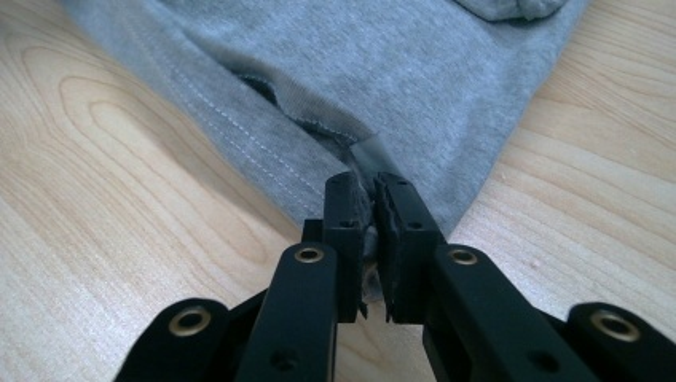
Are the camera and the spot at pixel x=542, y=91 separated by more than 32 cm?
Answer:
no
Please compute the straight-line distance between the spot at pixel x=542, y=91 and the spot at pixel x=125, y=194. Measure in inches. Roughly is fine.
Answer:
approximately 7 in
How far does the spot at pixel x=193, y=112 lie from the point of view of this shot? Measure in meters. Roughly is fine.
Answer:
approximately 0.12 m
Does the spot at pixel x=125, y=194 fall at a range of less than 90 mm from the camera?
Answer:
no
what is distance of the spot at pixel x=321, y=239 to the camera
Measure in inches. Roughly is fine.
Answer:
approximately 3 in
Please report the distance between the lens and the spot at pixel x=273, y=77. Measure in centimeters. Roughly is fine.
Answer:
approximately 13 cm
